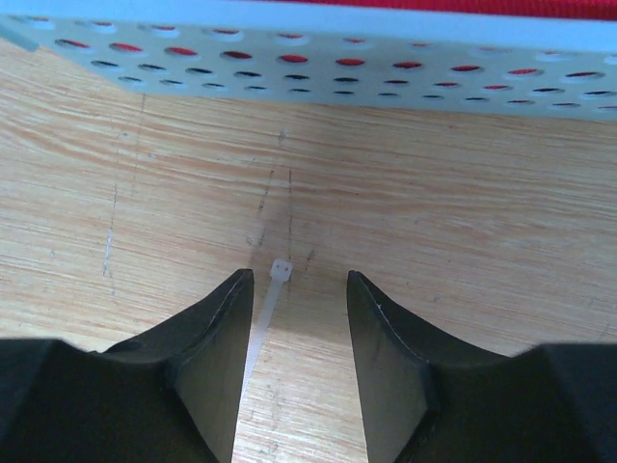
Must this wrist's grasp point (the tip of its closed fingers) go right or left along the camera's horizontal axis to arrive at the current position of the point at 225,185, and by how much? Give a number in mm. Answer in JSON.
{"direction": "left", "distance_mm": 29}

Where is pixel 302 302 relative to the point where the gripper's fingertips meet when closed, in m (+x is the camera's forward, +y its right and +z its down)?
(0.006, 0.002, 0.010)

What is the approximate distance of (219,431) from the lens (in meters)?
0.097

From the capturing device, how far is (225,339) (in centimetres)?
10.2

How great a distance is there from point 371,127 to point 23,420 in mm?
139

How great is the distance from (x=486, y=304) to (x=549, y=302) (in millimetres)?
26

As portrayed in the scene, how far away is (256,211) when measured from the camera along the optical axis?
154 mm

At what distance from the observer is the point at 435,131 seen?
0.491ft

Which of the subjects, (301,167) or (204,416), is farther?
(301,167)

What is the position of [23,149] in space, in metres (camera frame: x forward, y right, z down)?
(0.156, -0.120, -0.035)

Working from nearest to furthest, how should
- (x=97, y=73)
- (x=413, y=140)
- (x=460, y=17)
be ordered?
(x=460, y=17) < (x=97, y=73) < (x=413, y=140)

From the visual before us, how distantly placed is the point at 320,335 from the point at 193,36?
115 millimetres

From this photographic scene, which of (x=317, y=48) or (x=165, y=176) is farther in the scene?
(x=165, y=176)

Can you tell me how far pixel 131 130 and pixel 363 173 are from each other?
0.096m

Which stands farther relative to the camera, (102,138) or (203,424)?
(102,138)

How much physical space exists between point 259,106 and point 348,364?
111 mm

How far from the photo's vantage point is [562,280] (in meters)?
0.151

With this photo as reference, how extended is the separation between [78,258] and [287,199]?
92mm

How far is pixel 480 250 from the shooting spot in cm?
15.2

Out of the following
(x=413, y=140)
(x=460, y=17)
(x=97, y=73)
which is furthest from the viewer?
(x=413, y=140)

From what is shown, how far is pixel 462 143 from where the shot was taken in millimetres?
150

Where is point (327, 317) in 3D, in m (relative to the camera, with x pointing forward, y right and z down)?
(0.155, 0.007, 0.034)

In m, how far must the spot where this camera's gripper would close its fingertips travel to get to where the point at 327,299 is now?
0.016

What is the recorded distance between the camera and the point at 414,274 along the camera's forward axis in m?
0.153

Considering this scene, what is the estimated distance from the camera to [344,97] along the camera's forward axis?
5.32 inches

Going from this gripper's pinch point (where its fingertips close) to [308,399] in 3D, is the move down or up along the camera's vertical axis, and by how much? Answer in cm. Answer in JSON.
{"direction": "down", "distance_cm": 5.1}

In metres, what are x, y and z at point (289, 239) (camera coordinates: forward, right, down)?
(0.154, -0.009, 0.002)
